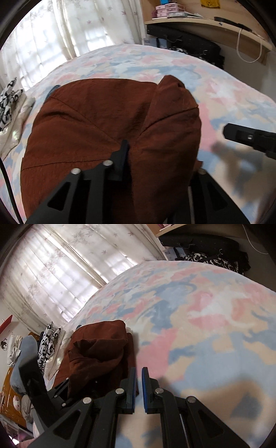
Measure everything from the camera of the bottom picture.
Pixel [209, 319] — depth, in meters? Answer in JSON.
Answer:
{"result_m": 0.154}
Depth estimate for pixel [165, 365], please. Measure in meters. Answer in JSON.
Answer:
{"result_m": 0.160}
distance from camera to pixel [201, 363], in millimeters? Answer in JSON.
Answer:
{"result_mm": 125}
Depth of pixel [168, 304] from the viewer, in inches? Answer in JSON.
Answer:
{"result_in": 9.8}
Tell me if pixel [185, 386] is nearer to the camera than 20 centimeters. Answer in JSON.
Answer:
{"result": true}
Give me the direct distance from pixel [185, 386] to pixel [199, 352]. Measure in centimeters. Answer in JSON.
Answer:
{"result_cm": 5.2}
